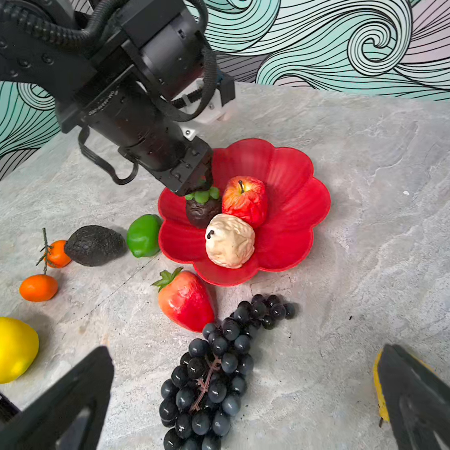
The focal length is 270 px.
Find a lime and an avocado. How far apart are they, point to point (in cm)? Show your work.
Lime: pixel (143, 236), depth ≈ 39.3 cm
Avocado: pixel (95, 245), depth ≈ 39.2 cm
Gap in the image plane ≈ 7.2 cm
Depth gap = 39.3 - 39.2 = 0.1 cm
Distance = sqrt(gap in the image plane^2 + depth gap^2) = sqrt(7.2^2 + 0.1^2) = 7.2 cm
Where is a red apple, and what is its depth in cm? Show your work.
Location: (245, 200)
Edge pixels: (225, 188), (267, 209)
Apparent span = sqrt((267 - 225)^2 + (209 - 188)^2) = 47 px
Real span ≈ 6.7 cm
Depth = focal length * real span / apparent span = 270 * 6.7 / 47 = 38.5 cm
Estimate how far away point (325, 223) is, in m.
0.408
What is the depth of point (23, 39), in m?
0.171
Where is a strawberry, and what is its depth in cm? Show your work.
Location: (185, 300)
Edge pixels: (160, 274), (208, 322)
Apparent span = sqrt((208 - 160)^2 + (322 - 274)^2) = 68 px
Real span ≈ 8.2 cm
Depth = focal length * real span / apparent span = 270 * 8.2 / 68 = 32.6 cm
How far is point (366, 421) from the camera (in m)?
0.266
